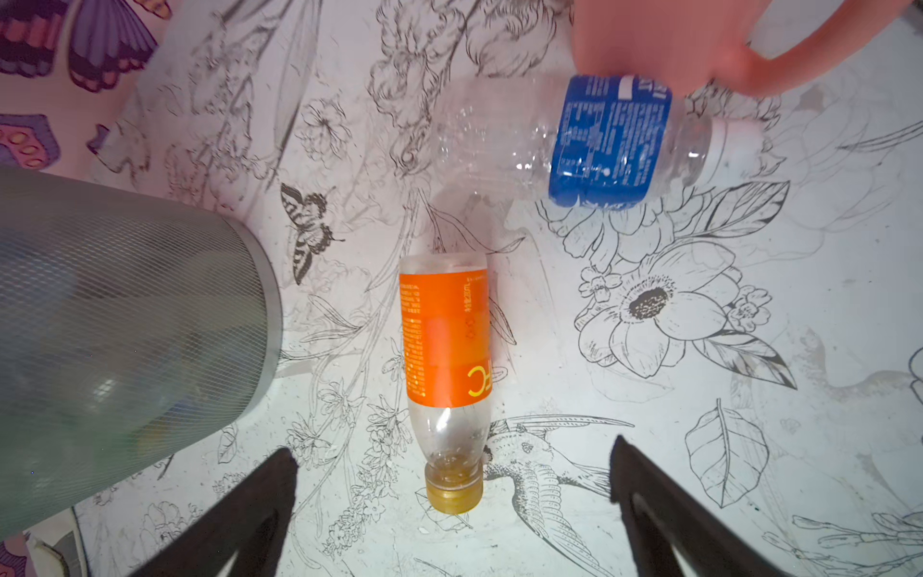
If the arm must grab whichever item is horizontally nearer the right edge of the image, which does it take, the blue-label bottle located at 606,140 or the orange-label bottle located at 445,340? the blue-label bottle
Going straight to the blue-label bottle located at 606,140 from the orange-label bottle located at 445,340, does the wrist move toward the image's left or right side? right
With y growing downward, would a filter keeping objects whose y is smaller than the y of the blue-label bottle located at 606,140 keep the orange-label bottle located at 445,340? no
